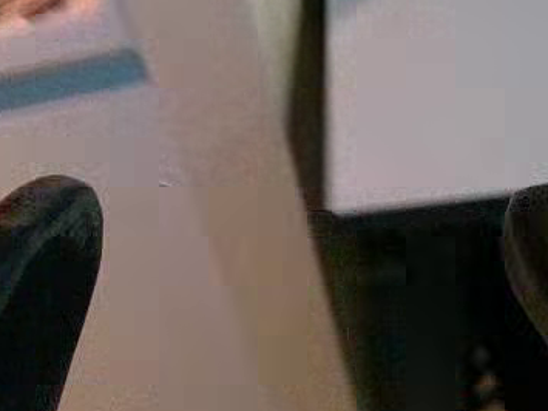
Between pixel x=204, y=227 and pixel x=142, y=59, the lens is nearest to pixel x=142, y=59.
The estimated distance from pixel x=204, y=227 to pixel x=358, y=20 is 225 mm.
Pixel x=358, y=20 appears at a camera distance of 503 mm.
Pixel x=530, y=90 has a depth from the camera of 369 mm.
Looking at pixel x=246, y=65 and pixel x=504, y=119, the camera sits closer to pixel x=504, y=119.
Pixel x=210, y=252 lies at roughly 591 mm from the camera.
